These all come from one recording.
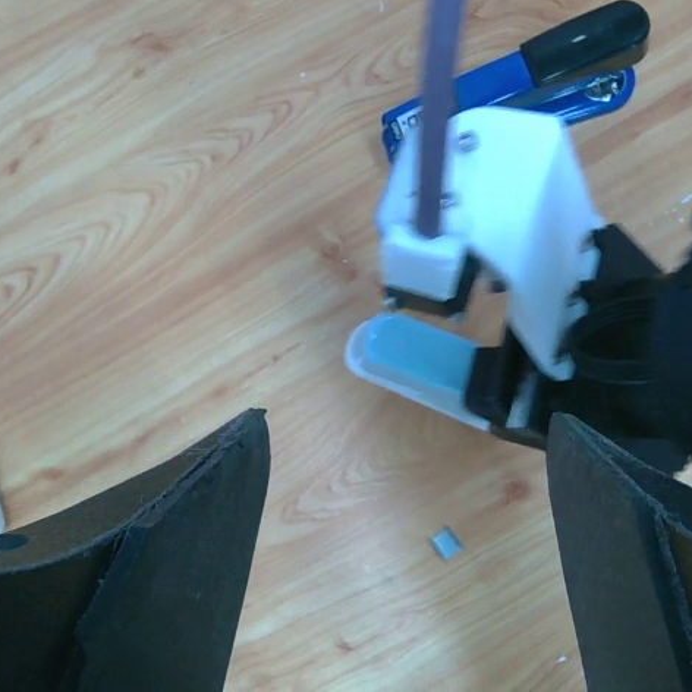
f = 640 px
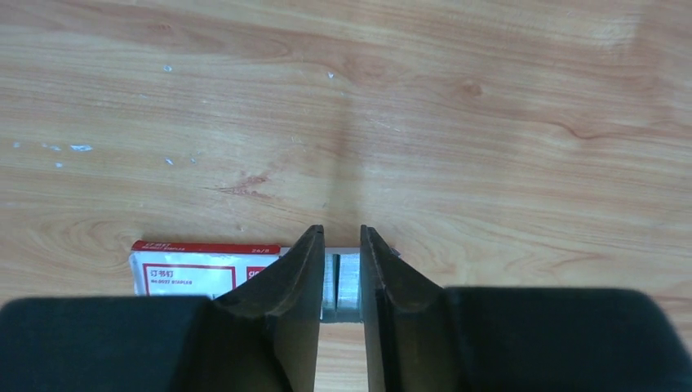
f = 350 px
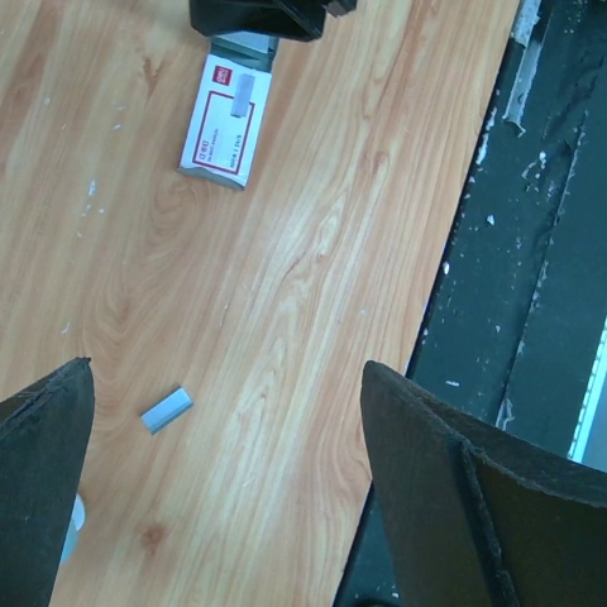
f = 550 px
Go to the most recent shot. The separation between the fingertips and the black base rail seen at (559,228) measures 29.9 cm.
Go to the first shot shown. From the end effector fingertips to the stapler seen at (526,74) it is 24.6 cm.
